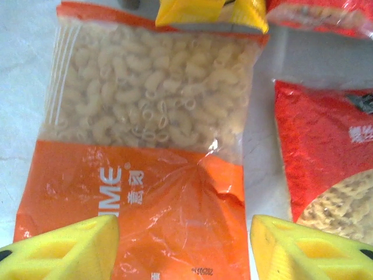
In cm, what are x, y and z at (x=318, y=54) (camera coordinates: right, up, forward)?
(15.1, 9.6, 25.1)

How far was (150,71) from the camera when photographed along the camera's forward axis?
0.565 feet

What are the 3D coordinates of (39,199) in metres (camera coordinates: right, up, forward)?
(-0.106, -0.043, 0.167)

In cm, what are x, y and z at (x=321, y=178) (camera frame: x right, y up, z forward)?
(11.2, -3.0, 18.4)

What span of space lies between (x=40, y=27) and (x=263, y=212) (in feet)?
0.91

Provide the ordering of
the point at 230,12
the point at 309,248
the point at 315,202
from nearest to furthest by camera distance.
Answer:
1. the point at 309,248
2. the point at 230,12
3. the point at 315,202

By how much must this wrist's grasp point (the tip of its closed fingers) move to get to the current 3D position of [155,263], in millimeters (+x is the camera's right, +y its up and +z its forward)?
(-21, -52, 69)

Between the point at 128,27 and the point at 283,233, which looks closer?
the point at 283,233

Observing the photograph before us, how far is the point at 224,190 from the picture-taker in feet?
0.59

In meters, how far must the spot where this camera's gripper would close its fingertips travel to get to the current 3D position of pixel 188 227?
0.08

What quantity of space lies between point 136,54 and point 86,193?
112 mm

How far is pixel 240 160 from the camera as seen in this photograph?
0.18 metres

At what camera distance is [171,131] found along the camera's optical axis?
175 mm

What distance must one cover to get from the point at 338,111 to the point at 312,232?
0.515 ft

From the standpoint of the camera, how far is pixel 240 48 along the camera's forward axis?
18.5 centimetres

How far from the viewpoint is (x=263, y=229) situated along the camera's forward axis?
0.261 feet

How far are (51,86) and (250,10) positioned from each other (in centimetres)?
15.4

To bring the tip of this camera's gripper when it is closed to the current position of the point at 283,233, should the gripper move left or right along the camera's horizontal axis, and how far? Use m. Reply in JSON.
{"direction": "right", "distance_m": 0.031}

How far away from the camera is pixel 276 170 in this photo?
0.732ft

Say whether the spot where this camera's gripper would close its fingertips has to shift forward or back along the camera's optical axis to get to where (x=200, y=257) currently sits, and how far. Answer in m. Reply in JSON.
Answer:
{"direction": "forward", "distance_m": 0.070}

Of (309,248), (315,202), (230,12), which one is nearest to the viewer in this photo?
(309,248)

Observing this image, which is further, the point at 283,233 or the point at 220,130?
the point at 220,130

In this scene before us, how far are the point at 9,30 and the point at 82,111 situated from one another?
130 mm

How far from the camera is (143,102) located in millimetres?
170

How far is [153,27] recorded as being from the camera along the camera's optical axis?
0.19 m

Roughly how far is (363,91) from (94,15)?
25.9cm
